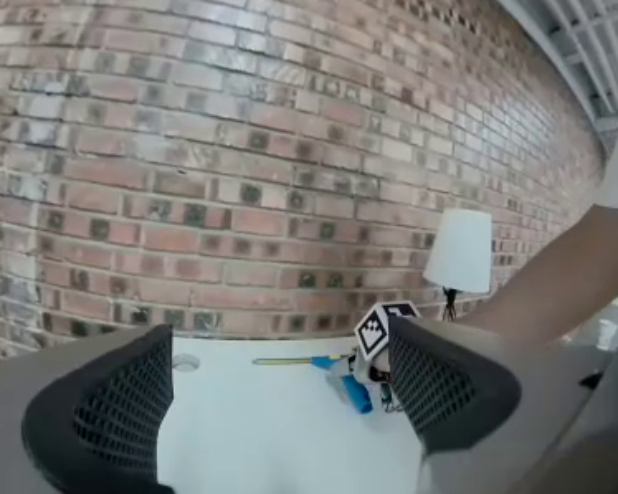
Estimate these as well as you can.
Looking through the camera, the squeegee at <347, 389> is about 46.1cm away.
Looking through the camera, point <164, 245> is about 48.5cm away.
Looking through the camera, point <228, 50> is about 44.3cm away.
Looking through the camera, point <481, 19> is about 77.6cm away.
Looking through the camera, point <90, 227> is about 41.6cm away.
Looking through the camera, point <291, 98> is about 52.4cm away.
